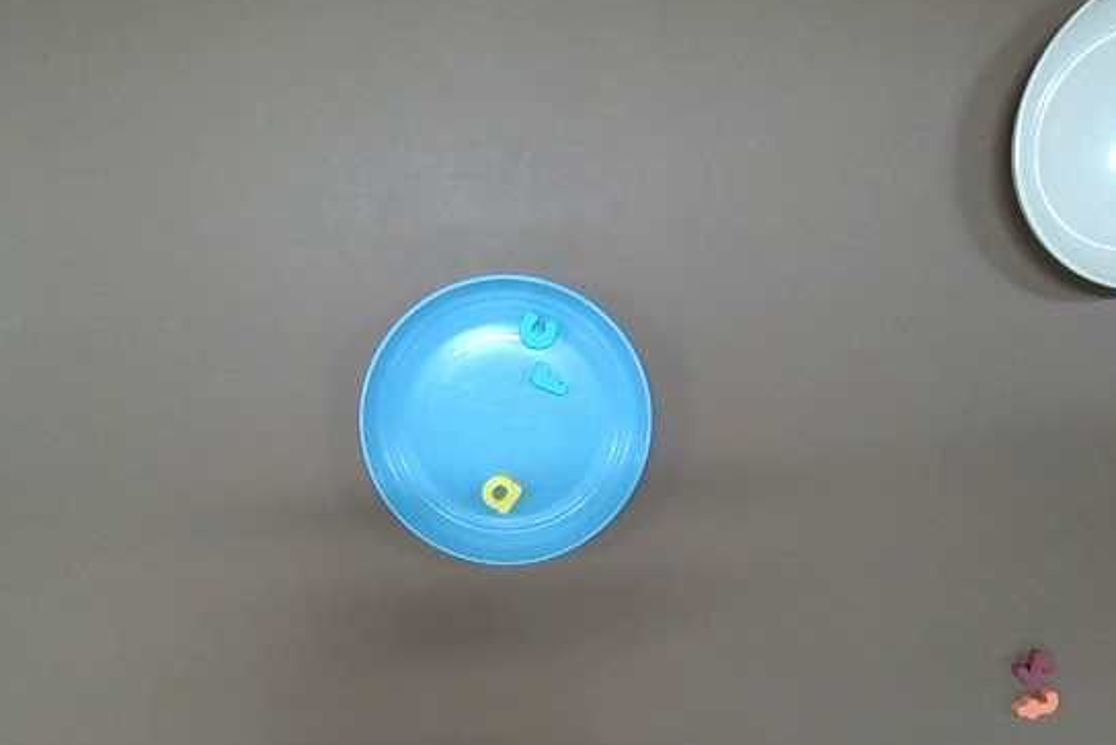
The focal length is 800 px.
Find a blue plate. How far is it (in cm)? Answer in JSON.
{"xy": [507, 393], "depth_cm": 55.4}
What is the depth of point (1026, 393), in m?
0.554
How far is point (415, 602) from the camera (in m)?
0.591
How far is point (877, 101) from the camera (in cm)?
51.4
